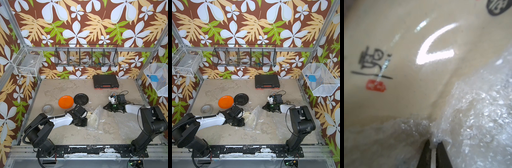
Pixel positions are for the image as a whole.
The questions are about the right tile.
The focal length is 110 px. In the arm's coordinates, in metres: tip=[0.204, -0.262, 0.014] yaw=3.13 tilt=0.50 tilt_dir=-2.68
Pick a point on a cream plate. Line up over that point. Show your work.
Cream plate: pixel (407, 47)
Spot straight below the gripper: (433, 146)
Offset right in the image ≈ -0.020 m
Offset up in the image ≈ 0.078 m
Image right, in the arm's axes = (cos(yaw), sin(yaw)) = (cos(3.13), sin(3.13)) = (-1.000, 0.012)
Image up, in the arm's axes = (-sin(yaw), cos(yaw)) = (-0.012, -1.000)
Move = offset right * image right + offset up * image up = -0.020 * (-1.000, 0.012) + 0.078 * (-0.012, -1.000) = (0.019, -0.078) m
Goal = tip + move = (0.204, -0.262) + (0.019, -0.078) = (0.223, -0.340) m
Length of the move = sqrt(0.019^2 + (-0.078)^2) = 0.080 m
Lined up before the move (within 0.02 m)? 0.080 >= 0.02, so no
